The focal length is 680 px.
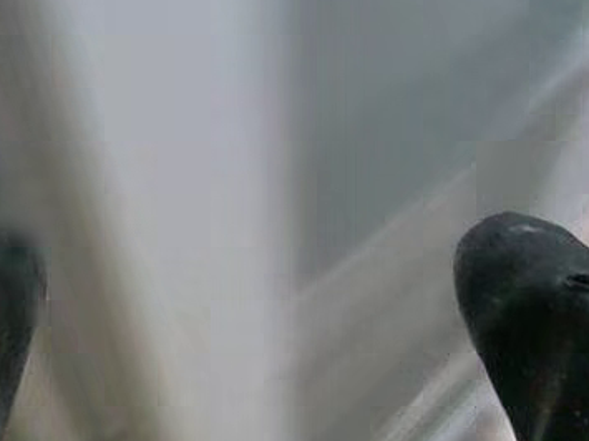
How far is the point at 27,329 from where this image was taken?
0.294 feet

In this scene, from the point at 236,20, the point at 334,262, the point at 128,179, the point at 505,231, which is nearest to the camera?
the point at 505,231

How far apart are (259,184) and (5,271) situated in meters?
0.168

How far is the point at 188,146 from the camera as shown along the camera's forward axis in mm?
234

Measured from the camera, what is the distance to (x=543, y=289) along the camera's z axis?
8.3cm

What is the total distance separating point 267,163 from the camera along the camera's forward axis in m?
0.245

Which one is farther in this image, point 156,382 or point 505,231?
point 156,382

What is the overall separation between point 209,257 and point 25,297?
0.184 m

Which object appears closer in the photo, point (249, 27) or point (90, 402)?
point (249, 27)

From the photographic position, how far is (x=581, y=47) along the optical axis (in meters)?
0.496

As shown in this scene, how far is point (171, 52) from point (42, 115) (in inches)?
2.84

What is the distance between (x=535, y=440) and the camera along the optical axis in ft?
0.279

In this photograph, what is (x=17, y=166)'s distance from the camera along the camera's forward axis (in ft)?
0.836

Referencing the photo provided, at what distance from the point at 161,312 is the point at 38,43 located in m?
0.139

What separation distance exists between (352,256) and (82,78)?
0.174m

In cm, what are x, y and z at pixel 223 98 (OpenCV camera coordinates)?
(-2.3, -3.9, 21.3)

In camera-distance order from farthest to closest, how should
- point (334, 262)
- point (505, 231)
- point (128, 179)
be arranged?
point (334, 262) > point (128, 179) > point (505, 231)

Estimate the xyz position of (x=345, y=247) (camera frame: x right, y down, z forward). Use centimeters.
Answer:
(2.5, 1.4, 34.1)

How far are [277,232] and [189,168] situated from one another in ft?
0.165

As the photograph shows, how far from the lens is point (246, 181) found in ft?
0.784

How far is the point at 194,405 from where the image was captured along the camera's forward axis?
0.366m

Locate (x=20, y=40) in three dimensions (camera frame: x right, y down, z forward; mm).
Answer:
(-97, -64, 230)

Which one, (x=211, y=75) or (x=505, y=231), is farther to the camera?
(x=211, y=75)
